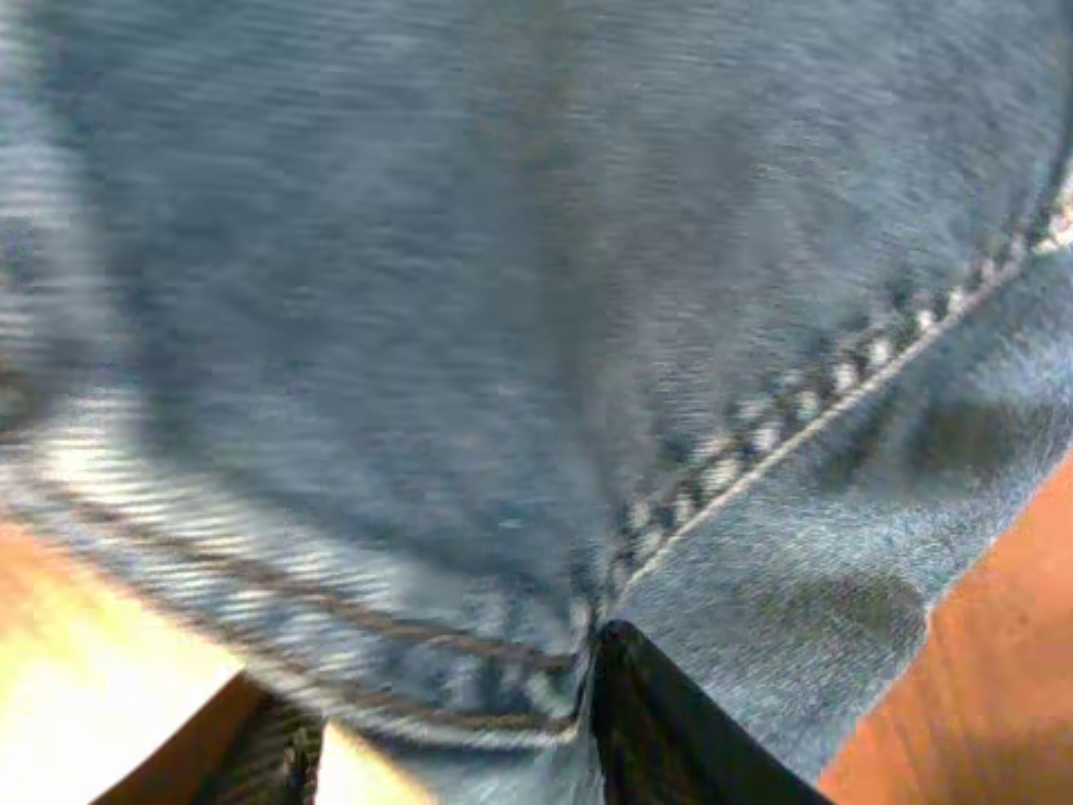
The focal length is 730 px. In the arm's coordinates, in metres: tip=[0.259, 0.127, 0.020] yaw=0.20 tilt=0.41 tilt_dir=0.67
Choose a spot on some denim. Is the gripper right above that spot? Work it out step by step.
Denim: pixel (475, 325)
Where the gripper would land: (400, 569)
Error right in the picture ~ 0.018 m
Error up in the picture ~ 0.037 m
Picture right, in the arm's axes = (cos(yaw), sin(yaw)) = (cos(0.20), sin(0.20)) = (0.980, 0.199)
Picture up, in the arm's axes = (-sin(yaw), cos(yaw)) = (-0.199, 0.980)
Move = error right * picture right + error up * picture up = 0.018 * (0.980, 0.199) + 0.037 * (-0.199, 0.980) = (0.010, 0.040) m
Target = tip + move = (0.259, 0.127) + (0.010, 0.040) = (0.269, 0.167) m
Length of the move = sqrt(0.010**2 + 0.040**2) = 0.041 m
Lined up (within 0.02 m)? 0.041 >= 0.02, so no
